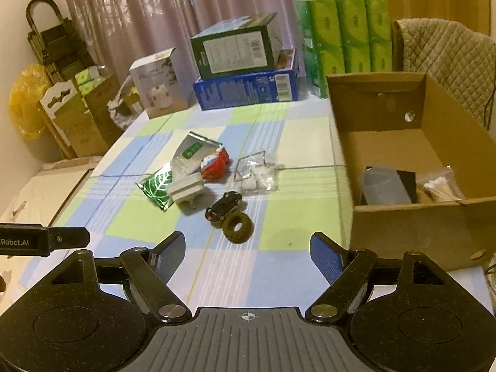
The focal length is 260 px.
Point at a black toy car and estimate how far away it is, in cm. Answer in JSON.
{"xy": [214, 213], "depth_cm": 39.4}
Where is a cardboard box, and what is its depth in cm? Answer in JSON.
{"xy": [243, 45], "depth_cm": 58.8}
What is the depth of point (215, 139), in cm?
60.0
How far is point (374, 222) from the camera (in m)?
0.20
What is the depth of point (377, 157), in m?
0.43
